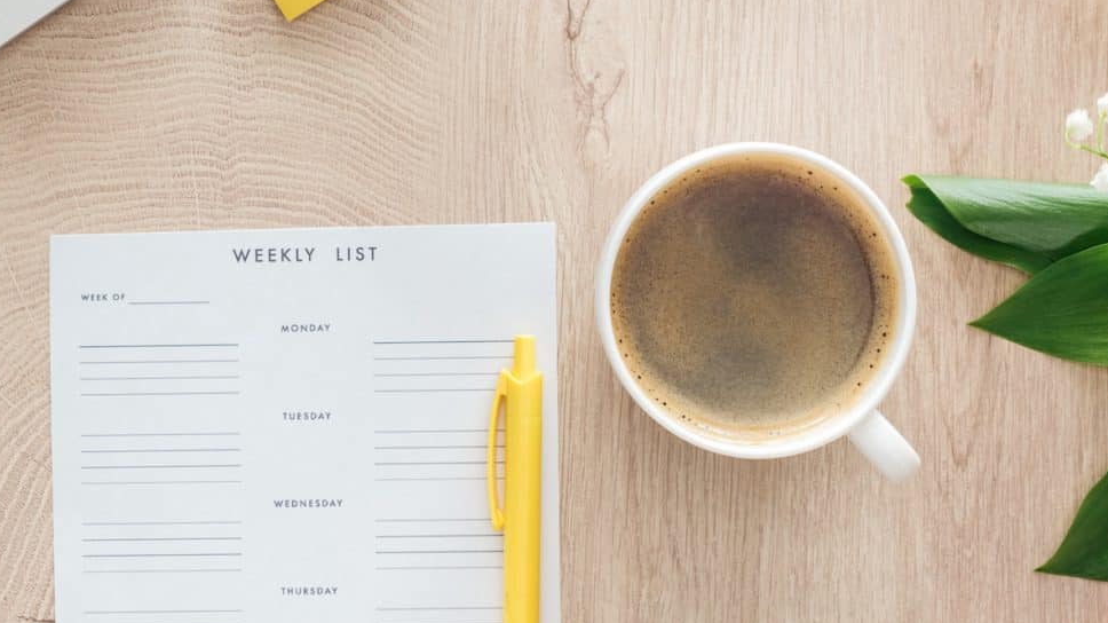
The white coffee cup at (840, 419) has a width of 82 mm.
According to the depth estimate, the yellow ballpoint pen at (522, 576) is 497 mm from the camera.
